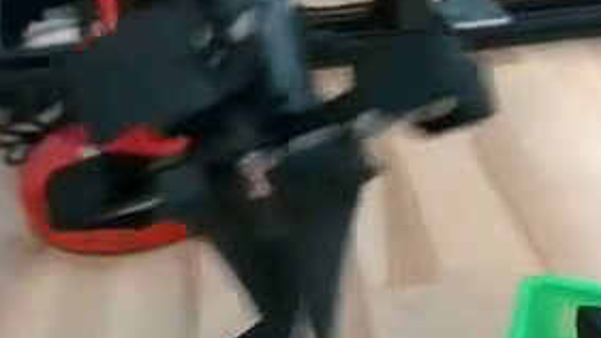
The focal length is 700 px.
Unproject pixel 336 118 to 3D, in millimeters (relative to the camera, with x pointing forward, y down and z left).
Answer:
(252, -18, -14)

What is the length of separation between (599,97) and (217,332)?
33.9 centimetres

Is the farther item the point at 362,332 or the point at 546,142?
the point at 546,142

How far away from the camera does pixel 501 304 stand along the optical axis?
13.48 inches

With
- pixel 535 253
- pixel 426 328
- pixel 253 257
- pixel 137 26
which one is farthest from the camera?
pixel 535 253

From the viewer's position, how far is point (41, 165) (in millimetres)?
459

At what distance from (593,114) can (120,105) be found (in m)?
0.378

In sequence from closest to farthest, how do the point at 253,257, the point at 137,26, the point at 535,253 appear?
the point at 137,26 → the point at 253,257 → the point at 535,253

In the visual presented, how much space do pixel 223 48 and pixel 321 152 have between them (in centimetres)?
5.3

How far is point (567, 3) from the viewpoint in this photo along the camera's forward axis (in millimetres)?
636

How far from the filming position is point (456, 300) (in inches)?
13.76

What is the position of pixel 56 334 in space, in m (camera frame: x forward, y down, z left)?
(0.367, 0.085, 0.123)

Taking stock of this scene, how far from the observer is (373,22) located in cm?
62.0

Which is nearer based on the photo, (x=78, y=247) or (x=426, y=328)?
(x=426, y=328)

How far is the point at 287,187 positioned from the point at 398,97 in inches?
2.12

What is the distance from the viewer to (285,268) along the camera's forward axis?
270 mm

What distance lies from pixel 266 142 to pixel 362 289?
14.6cm

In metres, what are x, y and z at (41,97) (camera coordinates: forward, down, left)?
(0.561, -0.053, 0.193)

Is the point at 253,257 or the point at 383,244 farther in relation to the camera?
the point at 383,244

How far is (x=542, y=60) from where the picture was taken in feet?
1.870

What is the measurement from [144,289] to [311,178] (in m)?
0.170

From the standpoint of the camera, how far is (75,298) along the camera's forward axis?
1.273 feet

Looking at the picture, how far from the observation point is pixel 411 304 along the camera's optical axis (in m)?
0.351
